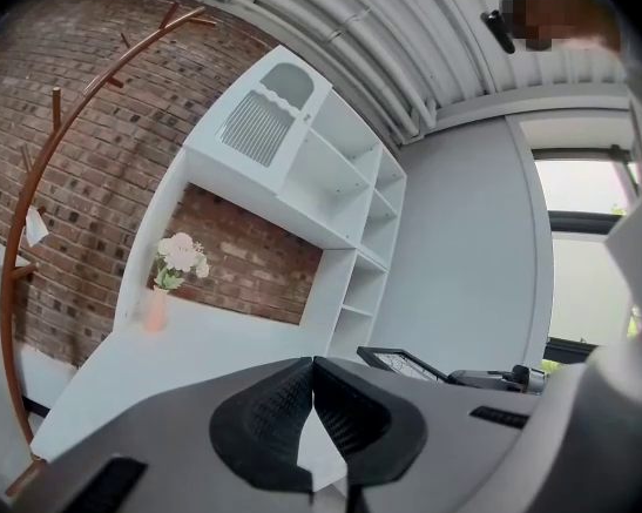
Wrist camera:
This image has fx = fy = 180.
Estimate depth: pixel [290, 125].
Answer:
54.3 cm
From this vantage point, how far off is pixel [404, 204]?
Answer:
141.0 cm
Pick the farther one: pixel [333, 155] or pixel [461, 302].
Answer:
pixel [461, 302]
Camera-to-pixel [227, 225] range?
Answer:
72.1 cm
